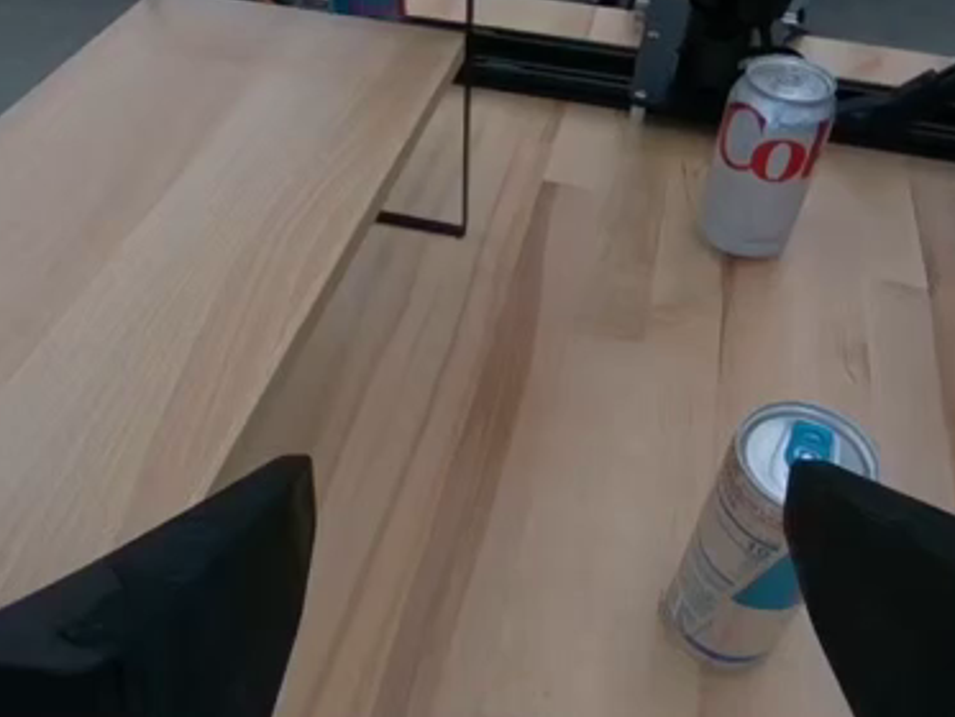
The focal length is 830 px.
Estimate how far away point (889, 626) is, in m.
0.09
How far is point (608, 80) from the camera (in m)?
0.70
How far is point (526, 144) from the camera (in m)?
0.66
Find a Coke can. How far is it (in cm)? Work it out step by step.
Position in the image: (779, 106)
Endpoints: (739, 253), (795, 56)
Apparent size = √((795 − 739)² + (253 − 56)²) = 205 px
Physical size ≈ 12.8 cm
Depth = focal length × physical size ÷ apparent size = 830 × 12.8 ÷ 205 = 51.8 cm
